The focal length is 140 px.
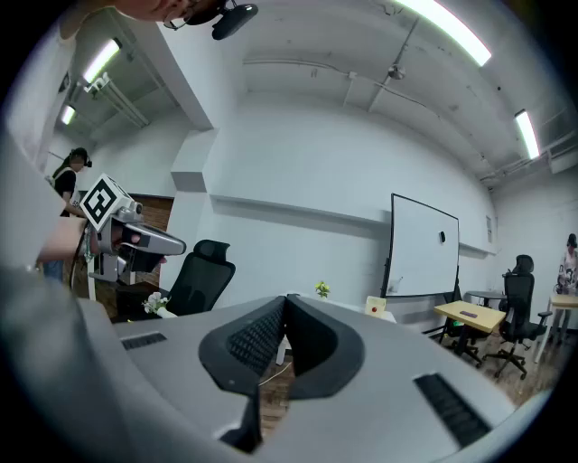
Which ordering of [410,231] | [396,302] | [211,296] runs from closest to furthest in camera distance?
[211,296]
[410,231]
[396,302]

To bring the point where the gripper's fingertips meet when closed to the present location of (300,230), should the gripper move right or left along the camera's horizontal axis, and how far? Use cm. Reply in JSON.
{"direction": "right", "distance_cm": 11.4}

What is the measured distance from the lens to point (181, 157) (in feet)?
3.358

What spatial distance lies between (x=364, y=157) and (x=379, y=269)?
1.209 m

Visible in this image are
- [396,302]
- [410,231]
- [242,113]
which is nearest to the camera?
[410,231]

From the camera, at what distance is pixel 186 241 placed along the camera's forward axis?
1.070 m

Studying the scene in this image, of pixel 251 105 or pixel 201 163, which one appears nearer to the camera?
pixel 201 163

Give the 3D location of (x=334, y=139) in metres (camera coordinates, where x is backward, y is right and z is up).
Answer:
(-1.278, 0.494, 0.979)

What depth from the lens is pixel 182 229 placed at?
1.085 meters

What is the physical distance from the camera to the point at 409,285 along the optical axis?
36.60 inches

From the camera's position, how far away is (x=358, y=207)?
117.1cm

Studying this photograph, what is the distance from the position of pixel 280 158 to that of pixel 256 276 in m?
1.138

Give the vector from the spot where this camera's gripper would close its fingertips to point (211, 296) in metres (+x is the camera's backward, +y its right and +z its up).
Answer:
(-0.729, -0.539, -0.414)

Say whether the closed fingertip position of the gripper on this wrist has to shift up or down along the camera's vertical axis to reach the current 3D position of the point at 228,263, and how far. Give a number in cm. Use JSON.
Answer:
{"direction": "down", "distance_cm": 19.3}

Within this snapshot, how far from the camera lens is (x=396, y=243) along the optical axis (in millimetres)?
981

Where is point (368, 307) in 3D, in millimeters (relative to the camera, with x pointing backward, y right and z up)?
(-724, 506, -493)

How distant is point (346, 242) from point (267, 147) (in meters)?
1.224

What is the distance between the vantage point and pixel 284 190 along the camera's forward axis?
3.834ft

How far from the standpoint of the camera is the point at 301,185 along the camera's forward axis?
1.180m

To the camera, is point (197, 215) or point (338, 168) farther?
point (338, 168)

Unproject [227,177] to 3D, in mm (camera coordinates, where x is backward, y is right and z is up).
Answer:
(-1178, -584, 496)

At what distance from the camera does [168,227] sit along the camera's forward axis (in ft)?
3.562

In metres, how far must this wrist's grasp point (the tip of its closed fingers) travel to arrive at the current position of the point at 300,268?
1.178

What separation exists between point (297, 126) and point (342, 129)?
1.729 feet

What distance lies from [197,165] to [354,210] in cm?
146.8

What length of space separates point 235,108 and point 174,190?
1.217 metres

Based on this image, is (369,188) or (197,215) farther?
(369,188)
